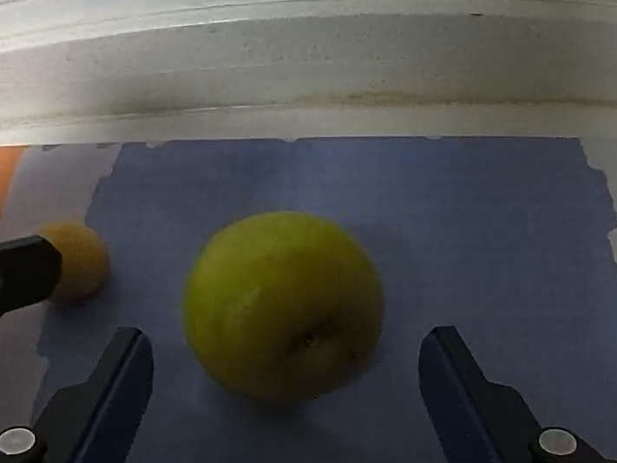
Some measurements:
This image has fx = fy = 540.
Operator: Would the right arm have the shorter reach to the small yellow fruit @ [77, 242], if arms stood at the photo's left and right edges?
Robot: no
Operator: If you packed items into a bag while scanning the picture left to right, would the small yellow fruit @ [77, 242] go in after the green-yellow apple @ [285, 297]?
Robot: no
